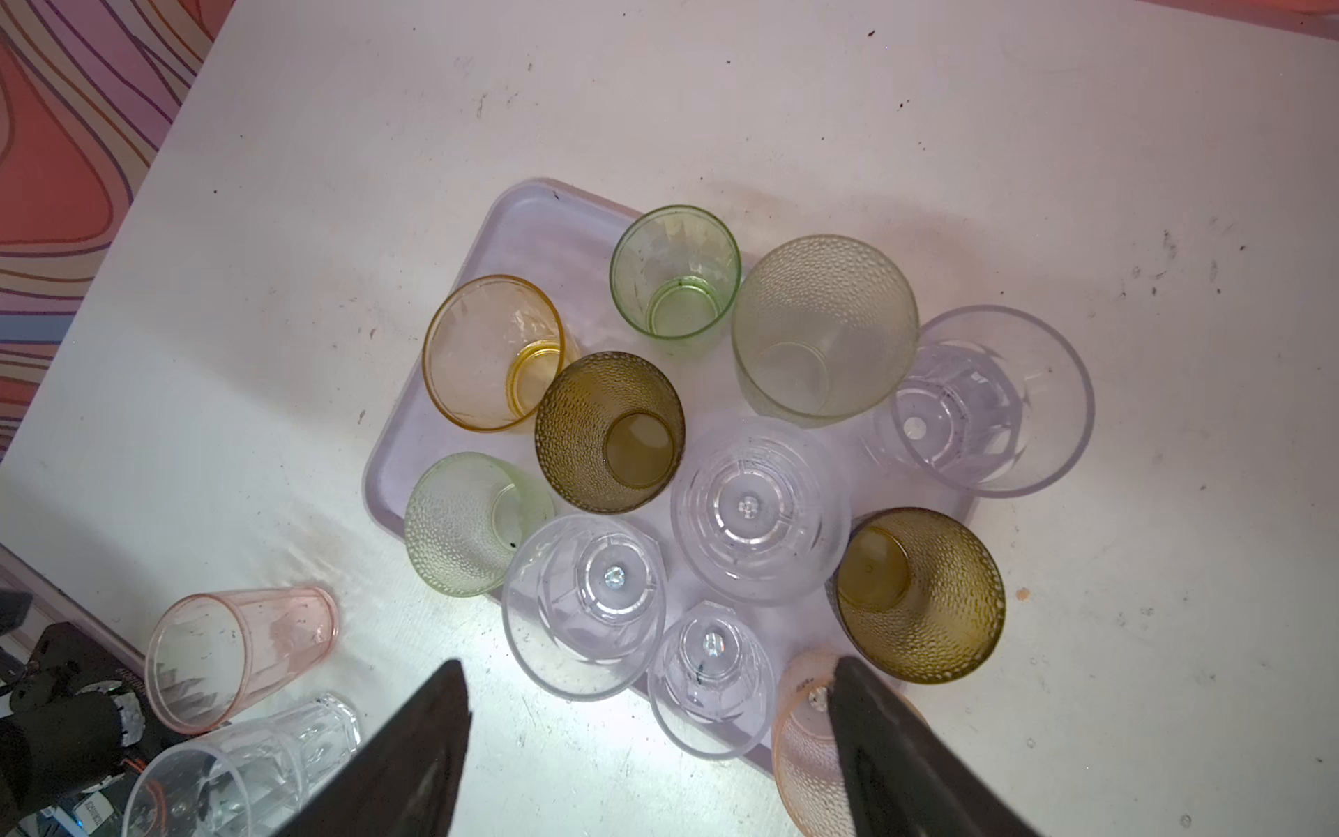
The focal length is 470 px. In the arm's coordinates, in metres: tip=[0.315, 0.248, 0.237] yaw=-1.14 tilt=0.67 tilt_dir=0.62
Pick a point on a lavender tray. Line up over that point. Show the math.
Lavender tray: pixel (522, 231)
Spot straight below the gripper: (698, 570)
Gap right in the image: about -0.137 m
Gap up in the image: about 0.239 m
Image right, in the arm's axes = (cos(yaw), sin(yaw)) = (cos(-1.14), sin(-1.14)) = (0.418, -0.909)
Image up, in the arm's axes = (-sin(yaw), cos(yaw)) = (0.909, 0.418)
Move = gap right * image right + gap up * image up = -0.137 * (0.418, -0.909) + 0.239 * (0.909, 0.418) = (0.160, 0.224) m
Goal = tip + move = (0.315, 0.248) + (0.160, 0.224) = (0.475, 0.472) m
Length of the move = sqrt(0.160^2 + 0.224^2) = 0.275 m
Already lined up (within 0.02 m)? 0.275 >= 0.02, so no
